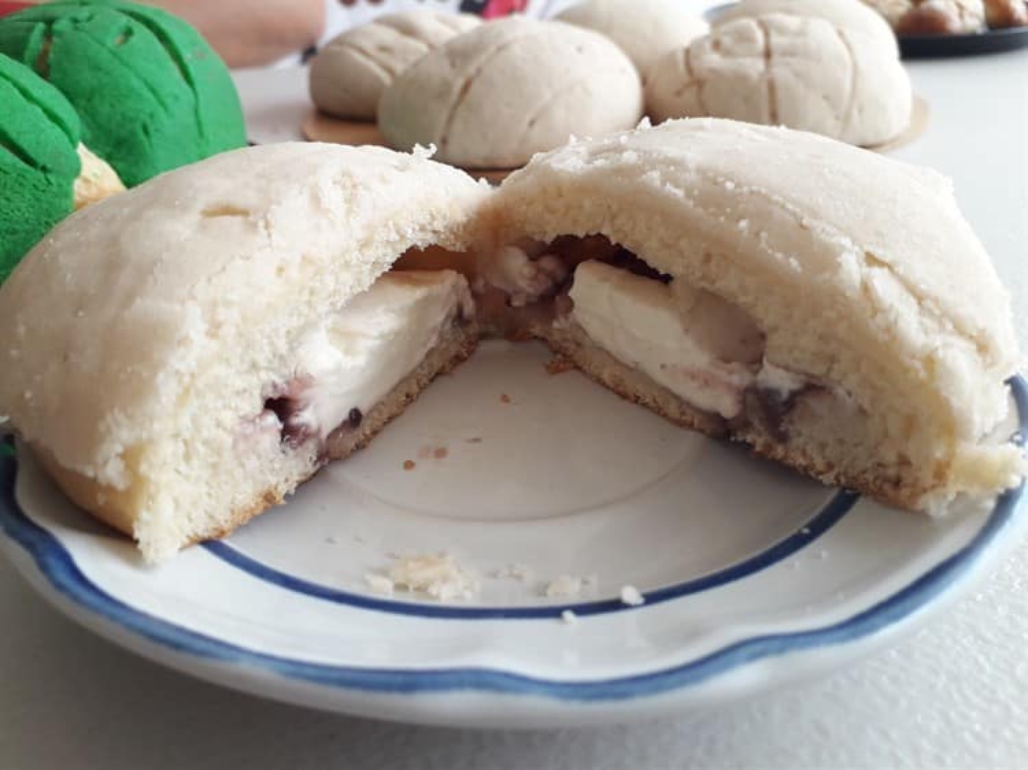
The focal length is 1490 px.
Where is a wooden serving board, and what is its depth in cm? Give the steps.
Pixel: (369, 134)
Opposite edges: (303, 134), (923, 129)
Apparent size = √((923 - 303)² + (134 - 129)²) = 620 px
True size ≈ 23.3 cm
Distance = focal length · true size / apparent size = 1490 · 23.3 / 620 = 56.0 cm
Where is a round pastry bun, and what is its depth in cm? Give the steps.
Pixel: (788, 78)
Opposite edges: (654, 67), (912, 92)
Apparent size = √((912 - 654)² + (92 - 67)²) = 259 px
True size ≈ 8.9 cm
Distance = focal length · true size / apparent size = 1490 · 8.9 / 259 = 51.2 cm
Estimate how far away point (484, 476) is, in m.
0.340
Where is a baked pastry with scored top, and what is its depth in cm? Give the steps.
Pixel: (377, 58)
Opposite edges: (311, 97), (470, 14)
Apparent size = √((470 - 311)² + (97 - 14)²) = 179 px
True size ≈ 6.9 cm
Distance = focal length · true size / apparent size = 1490 · 6.9 / 179 = 57.4 cm
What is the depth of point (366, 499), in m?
0.334
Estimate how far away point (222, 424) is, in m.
0.323
